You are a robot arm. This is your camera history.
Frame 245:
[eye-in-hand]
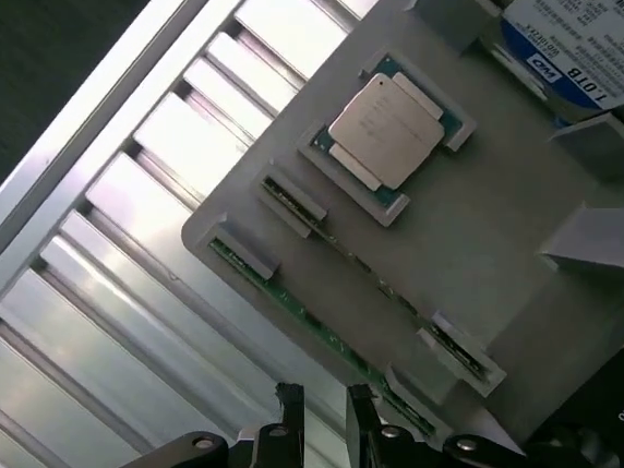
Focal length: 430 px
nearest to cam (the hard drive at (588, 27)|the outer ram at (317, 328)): the hard drive
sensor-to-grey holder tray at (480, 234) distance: 21.4 cm
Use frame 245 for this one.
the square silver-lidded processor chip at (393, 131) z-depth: 19.7 cm
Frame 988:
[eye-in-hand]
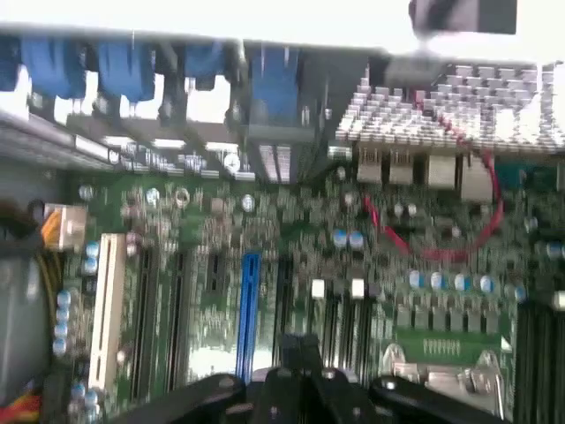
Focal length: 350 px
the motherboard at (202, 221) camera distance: 21.1 cm
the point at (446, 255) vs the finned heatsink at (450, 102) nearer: the finned heatsink at (450, 102)
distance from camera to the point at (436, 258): 20.8 cm
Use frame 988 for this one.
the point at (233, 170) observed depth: 18.3 cm
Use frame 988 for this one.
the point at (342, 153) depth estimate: 18.8 cm
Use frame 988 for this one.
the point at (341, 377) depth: 9.8 cm
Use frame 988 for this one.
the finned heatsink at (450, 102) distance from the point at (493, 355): 16.3 cm
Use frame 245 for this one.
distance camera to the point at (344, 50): 21.1 cm
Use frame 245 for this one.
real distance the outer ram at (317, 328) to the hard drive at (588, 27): 15.9 cm
